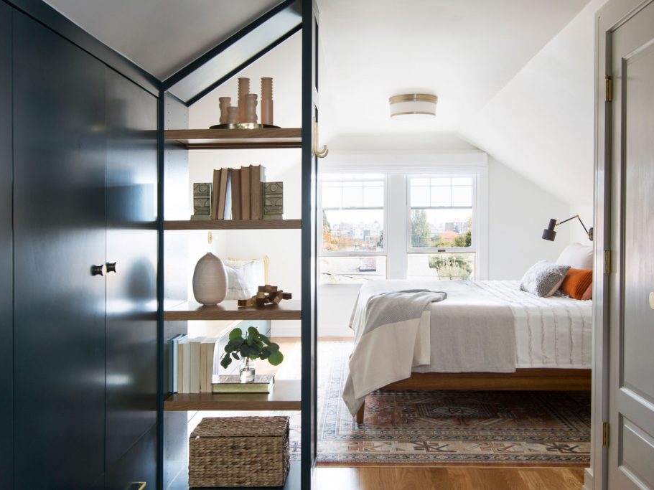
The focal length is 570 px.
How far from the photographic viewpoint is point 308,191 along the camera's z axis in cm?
251

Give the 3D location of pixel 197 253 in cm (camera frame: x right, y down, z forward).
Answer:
(-110, 7, 485)

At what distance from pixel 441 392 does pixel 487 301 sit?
36.0 inches

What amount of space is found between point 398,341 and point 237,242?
11.0ft

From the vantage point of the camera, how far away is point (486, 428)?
11.8 ft

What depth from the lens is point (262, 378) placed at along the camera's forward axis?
273 cm

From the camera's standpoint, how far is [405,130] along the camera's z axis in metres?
6.68

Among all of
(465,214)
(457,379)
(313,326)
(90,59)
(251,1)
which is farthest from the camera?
(465,214)

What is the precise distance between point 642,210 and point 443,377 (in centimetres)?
191

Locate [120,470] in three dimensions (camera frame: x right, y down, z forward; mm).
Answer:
(-791, 865, 2173)

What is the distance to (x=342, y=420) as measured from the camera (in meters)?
3.77

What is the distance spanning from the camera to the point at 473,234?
6.88 meters

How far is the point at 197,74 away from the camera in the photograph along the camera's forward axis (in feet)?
8.76

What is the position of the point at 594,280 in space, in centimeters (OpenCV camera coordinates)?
(121, 16, 256)

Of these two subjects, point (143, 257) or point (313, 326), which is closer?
point (143, 257)

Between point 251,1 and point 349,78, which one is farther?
point 349,78

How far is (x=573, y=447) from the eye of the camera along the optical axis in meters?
3.27

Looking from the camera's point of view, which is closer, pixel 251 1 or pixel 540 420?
pixel 251 1

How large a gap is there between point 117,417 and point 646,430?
77.5 inches

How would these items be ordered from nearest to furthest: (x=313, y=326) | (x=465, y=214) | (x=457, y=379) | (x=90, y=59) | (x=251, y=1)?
(x=90, y=59)
(x=251, y=1)
(x=313, y=326)
(x=457, y=379)
(x=465, y=214)

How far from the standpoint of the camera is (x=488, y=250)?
6.77 m

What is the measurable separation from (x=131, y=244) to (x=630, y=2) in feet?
7.13

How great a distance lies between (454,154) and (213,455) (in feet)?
16.8
